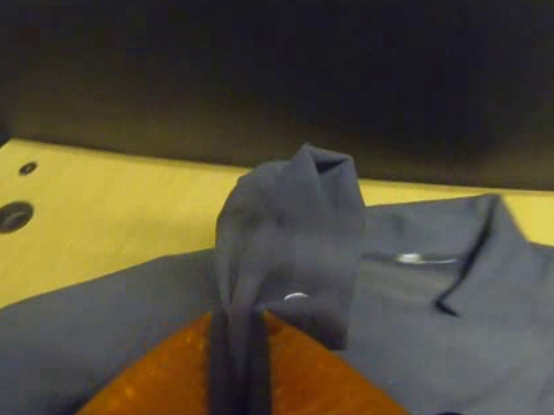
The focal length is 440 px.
Input: Estimate the camera's range to pixel 481,183. Report lengths in mm.
Output: 379
Input: Estimate the camera's range to the table seen at 99,223. Report lengths in mm.
Output: 391
Input: Estimate the camera's range to the shirt seen at 526,350. Report lengths in mm.
Output: 253
Input: Estimate the camera's range to pixel 62,315. Report lengths in mm.
Output: 299
Input: Estimate the camera's range to pixel 211,98. Report lengths in mm.
Output: 341
